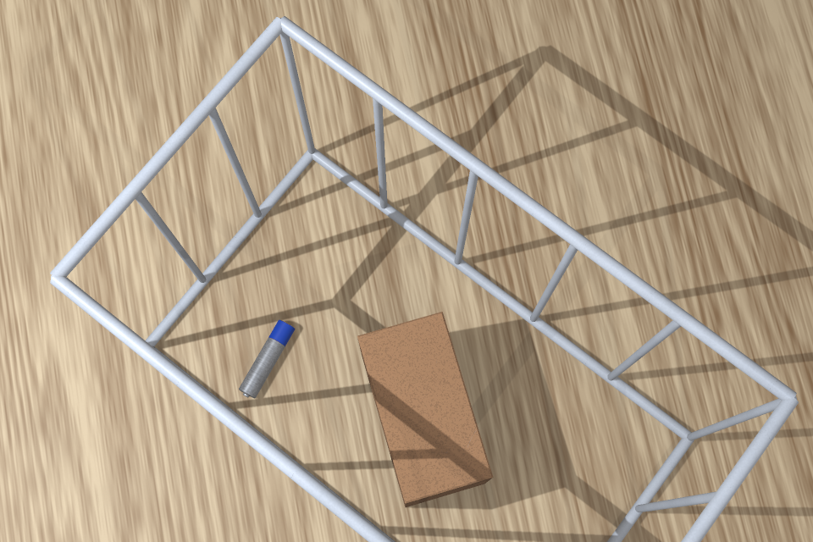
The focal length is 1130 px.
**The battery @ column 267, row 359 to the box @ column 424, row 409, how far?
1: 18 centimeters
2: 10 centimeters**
2

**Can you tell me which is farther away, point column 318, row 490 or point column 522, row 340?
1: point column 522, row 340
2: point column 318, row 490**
1

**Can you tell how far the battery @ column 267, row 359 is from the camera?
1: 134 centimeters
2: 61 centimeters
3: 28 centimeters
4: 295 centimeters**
2

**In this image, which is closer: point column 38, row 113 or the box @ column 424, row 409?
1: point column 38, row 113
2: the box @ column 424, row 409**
2

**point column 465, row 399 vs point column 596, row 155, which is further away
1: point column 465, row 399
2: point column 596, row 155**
2

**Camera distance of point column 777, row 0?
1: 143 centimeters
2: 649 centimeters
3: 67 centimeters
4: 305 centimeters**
3

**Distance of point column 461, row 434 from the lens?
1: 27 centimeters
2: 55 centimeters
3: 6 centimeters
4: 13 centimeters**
2

